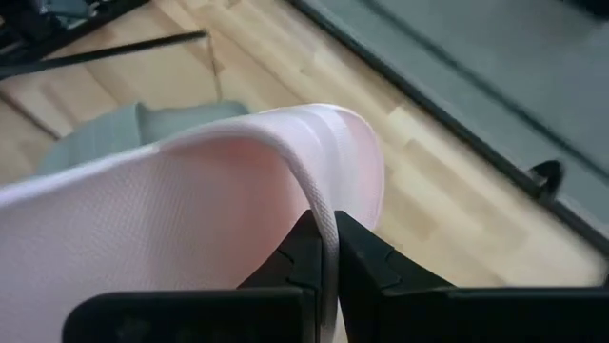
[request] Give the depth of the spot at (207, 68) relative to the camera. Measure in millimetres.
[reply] Roughly 516mm
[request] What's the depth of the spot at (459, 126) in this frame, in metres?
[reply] Roughly 0.508m
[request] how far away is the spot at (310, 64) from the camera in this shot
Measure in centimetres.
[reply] Roughly 54.1cm
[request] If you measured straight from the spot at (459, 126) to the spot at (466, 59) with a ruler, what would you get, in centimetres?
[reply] Roughly 157.6cm
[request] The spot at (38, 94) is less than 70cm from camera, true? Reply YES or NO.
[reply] YES
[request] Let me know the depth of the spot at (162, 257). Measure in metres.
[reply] Roughly 0.144m
